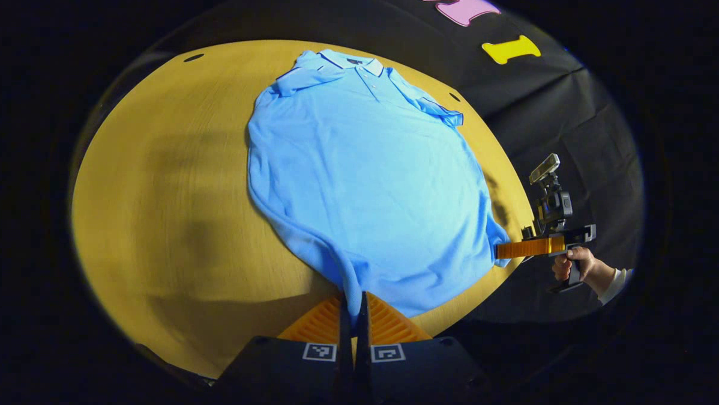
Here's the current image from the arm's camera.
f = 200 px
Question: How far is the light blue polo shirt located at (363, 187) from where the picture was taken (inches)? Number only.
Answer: 7.7

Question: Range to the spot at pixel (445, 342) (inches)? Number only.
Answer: 2.3

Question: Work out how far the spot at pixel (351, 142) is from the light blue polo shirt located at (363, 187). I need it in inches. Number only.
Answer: 2.6

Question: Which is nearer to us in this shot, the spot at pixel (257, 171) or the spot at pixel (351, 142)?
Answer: spot at pixel (257, 171)

